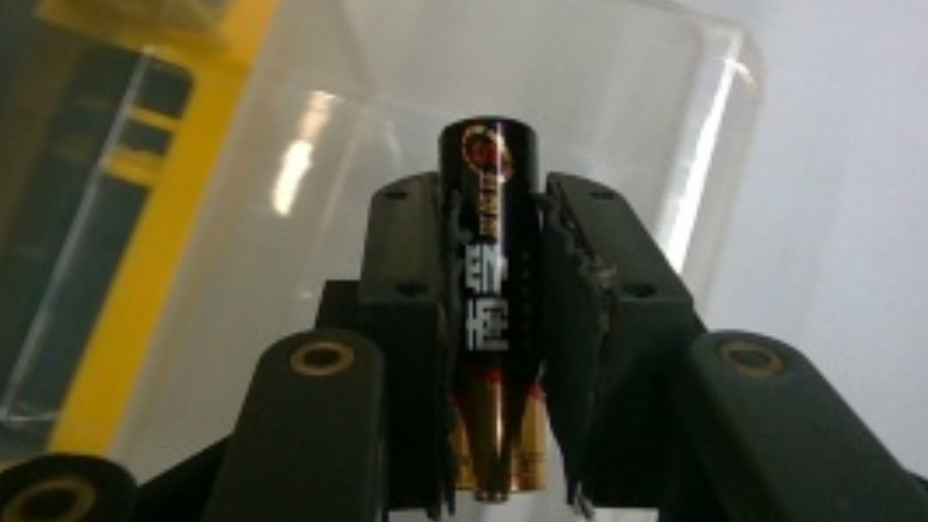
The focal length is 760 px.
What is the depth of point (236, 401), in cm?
21.1
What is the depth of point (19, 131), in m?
0.187
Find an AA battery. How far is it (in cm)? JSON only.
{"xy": [488, 166], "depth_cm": 10.1}
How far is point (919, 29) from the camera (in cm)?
21.0
